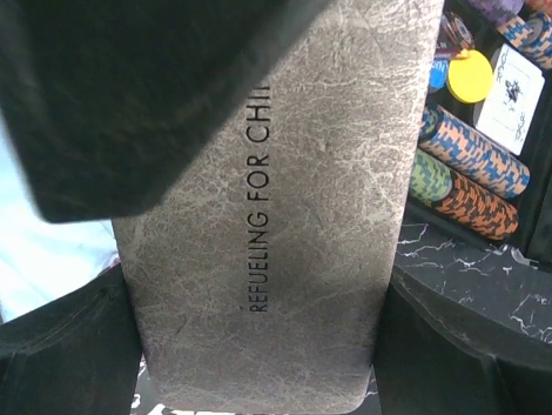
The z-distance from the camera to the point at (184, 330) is 121 millimeters.
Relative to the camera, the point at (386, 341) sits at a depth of 116 millimeters.
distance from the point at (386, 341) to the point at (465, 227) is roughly 366 millimeters
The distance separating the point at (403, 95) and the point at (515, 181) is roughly 418 millimeters.
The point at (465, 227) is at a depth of 448 millimeters.
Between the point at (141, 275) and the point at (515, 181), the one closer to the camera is the point at (141, 275).
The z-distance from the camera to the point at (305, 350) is 127 millimeters.
